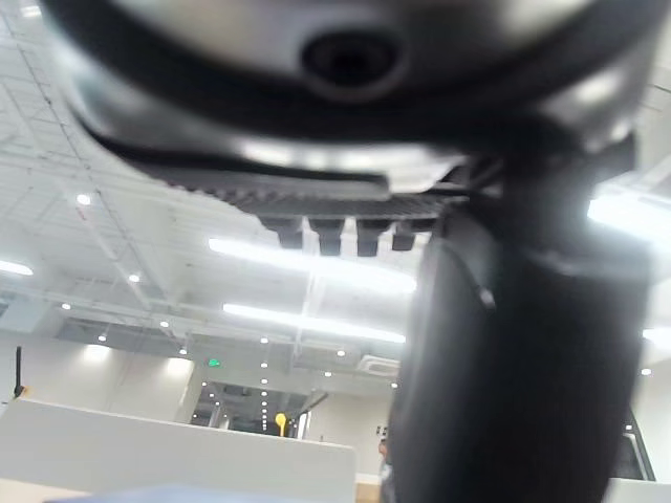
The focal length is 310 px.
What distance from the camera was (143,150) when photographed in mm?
47

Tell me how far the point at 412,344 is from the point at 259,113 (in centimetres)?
4.5

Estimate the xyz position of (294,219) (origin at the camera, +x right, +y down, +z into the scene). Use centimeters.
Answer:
(-1.3, -1.2, 7.6)

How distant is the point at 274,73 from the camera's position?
4.1 centimetres

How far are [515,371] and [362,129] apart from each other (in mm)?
39

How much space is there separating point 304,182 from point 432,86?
0.023 meters

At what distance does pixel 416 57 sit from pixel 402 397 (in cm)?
5.5

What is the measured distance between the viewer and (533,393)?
42mm

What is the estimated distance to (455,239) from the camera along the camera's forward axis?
0.163ft

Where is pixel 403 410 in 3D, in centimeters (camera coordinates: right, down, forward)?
(1.0, 2.7, 6.0)

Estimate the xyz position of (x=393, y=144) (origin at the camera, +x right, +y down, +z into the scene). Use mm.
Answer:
(6, -17, 43)

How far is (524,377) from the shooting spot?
1.66 inches

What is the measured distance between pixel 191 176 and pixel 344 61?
3.0cm

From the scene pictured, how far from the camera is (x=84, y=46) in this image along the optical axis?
3.7cm

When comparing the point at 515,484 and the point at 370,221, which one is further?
the point at 370,221

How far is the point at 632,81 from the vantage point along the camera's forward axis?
0.126ft

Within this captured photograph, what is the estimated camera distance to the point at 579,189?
4.4 centimetres

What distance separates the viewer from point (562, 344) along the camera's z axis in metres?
0.041

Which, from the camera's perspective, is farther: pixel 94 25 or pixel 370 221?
pixel 370 221

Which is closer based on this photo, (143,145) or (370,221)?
(143,145)

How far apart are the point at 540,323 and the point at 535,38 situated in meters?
0.034
